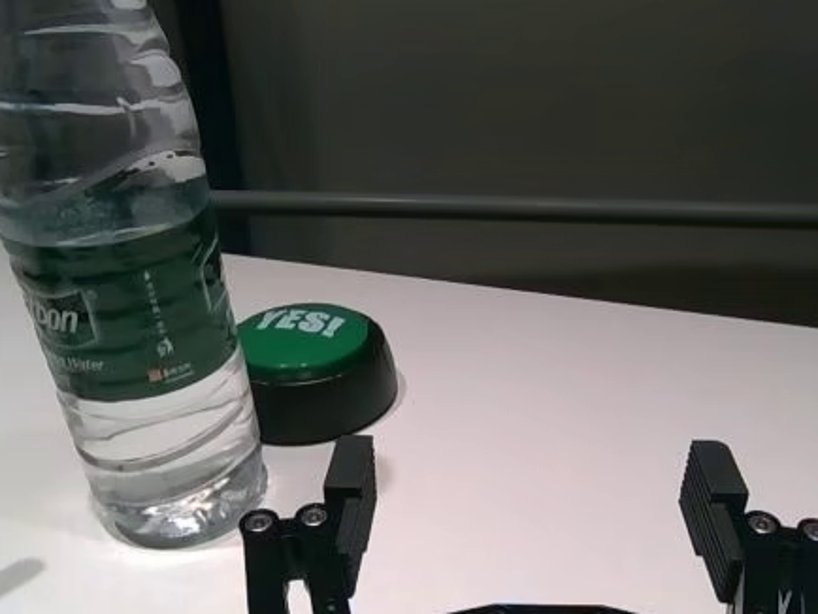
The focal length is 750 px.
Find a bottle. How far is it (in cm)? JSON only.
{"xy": [76, 115], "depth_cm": 19.8}
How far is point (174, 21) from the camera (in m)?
0.861
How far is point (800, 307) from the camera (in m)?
0.911
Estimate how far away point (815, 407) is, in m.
0.351
